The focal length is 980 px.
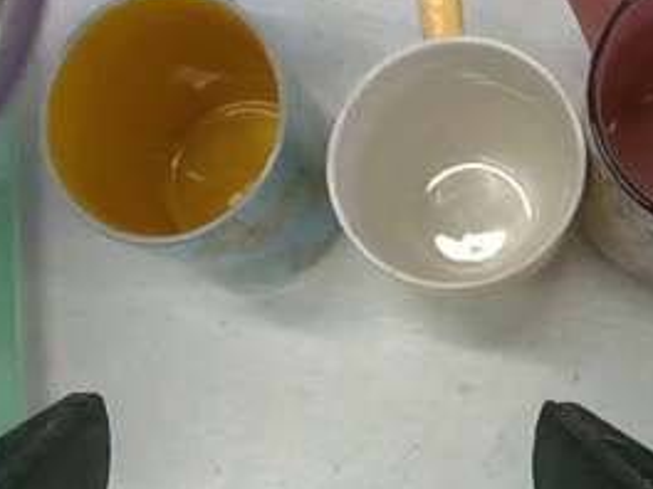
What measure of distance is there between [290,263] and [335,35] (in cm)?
10.7

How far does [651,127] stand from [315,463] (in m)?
0.19

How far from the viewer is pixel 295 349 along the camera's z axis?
1.332 ft

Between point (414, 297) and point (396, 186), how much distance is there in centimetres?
5.3

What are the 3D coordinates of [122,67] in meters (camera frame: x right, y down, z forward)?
(-0.072, -0.062, 0.348)

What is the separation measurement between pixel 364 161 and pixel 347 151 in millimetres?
16

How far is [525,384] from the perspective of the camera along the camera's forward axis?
15.16 inches

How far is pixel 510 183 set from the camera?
0.40m

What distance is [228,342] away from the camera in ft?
1.35

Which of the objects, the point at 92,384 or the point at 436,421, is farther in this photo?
the point at 92,384

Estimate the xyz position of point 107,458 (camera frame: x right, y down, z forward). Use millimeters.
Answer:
(-34, 34, 152)

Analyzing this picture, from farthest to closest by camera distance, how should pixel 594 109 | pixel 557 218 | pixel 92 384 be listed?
pixel 92 384 > pixel 557 218 > pixel 594 109

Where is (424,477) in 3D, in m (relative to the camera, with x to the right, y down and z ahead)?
(0.039, 0.094, 0.387)

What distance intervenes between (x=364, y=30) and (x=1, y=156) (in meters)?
0.17

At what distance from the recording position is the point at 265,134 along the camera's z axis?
40.8 cm

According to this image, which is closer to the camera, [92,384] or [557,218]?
[557,218]

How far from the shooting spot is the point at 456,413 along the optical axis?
0.39 m

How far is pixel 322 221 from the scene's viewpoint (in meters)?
0.38

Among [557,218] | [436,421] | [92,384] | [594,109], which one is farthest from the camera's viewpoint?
[92,384]

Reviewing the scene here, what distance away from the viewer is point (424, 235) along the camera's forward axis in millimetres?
400

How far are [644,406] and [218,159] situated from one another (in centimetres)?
20.0

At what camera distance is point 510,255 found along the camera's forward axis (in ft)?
1.28
